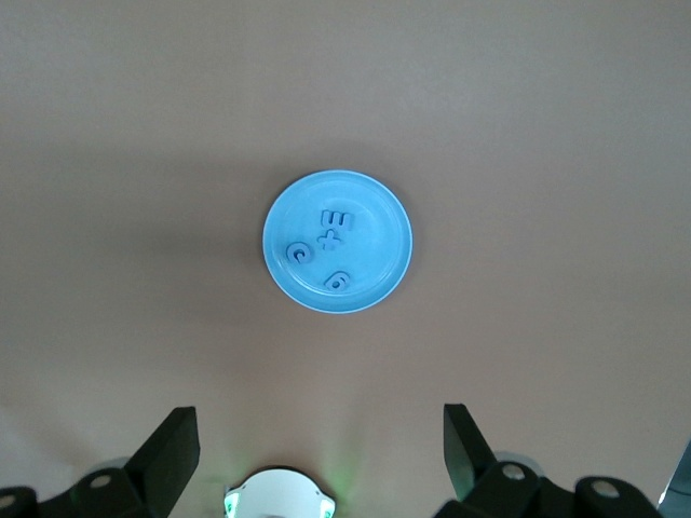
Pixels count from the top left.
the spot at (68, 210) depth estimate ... 556 mm
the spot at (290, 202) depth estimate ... 543 mm
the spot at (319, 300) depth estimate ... 585 mm
